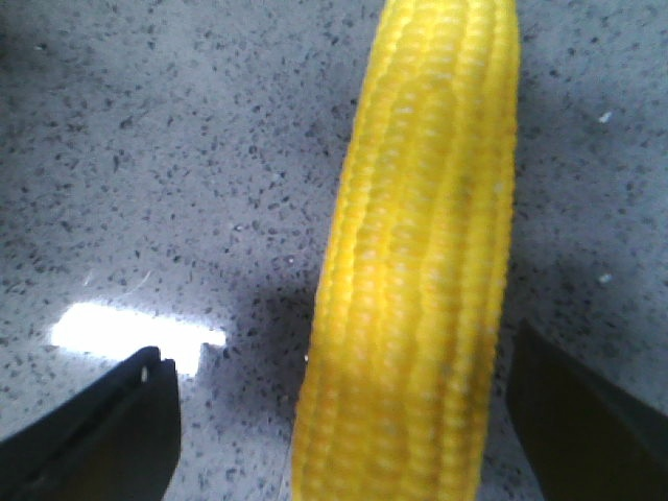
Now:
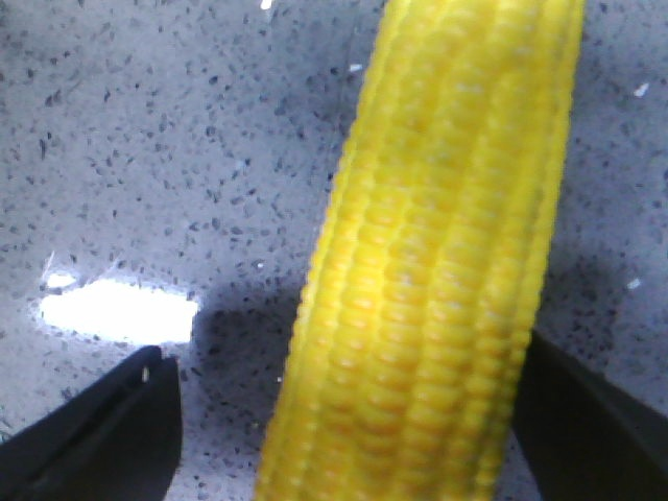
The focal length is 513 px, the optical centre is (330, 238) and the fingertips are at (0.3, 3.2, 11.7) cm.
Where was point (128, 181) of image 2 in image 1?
[185, 190]
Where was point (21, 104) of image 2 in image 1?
[100, 127]
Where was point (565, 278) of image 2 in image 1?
[546, 272]
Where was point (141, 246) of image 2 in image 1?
[193, 244]
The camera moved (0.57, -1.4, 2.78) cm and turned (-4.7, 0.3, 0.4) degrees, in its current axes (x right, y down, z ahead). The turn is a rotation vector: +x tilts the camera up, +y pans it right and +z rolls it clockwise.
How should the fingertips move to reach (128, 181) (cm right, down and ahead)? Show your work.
Same point in image 1: (185, 190)
Lens distortion: small
With the camera's turn undone = (185, 190) rotated by (4.7, -0.3, -0.4) degrees = (180, 148)
Shift in x = 180 - 128 = 52 px
Pixels from centre = 180 - 330 = -150 px
Depth = (focal length * move right - pixels from centre * move ahead) / shift = (513 * 0.57 - (-150) * 2.78) / 52 = (292.41 - (-417)) / 52 = 709.41 / 52 = 13.6 cm
Right of the camera = (x - centre x) * depth / focal length = (128 - 330) * 13.6 / 513 = -5.4 cm
Down from the camera = (y - centre y) * depth / focal length = (181 - 238) * 13.6 / 513 = -1.5 cm
From the fingertips = (right, down, depth) - fingertips = (-5.4, -1.5, 13.6) - (0.3, 3.2, 11.7) = (-5.7, -4.7, 1.9) cm
Would the fingertips close on that exact spot? no
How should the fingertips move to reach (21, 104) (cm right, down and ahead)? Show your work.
Same point in image 1: (100, 127)
Lens distortion: small
With the camera's turn undone = (100, 127) rotated by (4.7, -0.3, -0.4) degrees = (91, 83)
Shift in x = 91 - 21 = 70 px
Pixels from centre = 91 - 330 = -239 px
Depth = (focal length * move right - pixels from centre * move ahead) / shift = (513 * 0.57 - (-239) * 2.78) / 70 = (292.41 - (-664.42)) / 70 = 956.83 / 70 = 13.7 cm
Right of the camera = (x - centre x) * depth / focal length = (21 - 330) * 13.7 / 513 = -8.3 cm
Down from the camera = (y - centre y) * depth / focal length = (104 - 238) * 13.7 / 513 = -3.6 cm
From the fingertips = (right, down, depth) - fingertips = (-8.3, -3.6, 13.7) - (0.3, 3.2, 11.7) = (-8.6, -6.8, 2.0) cm
Would the fingertips close on that exact spot? no
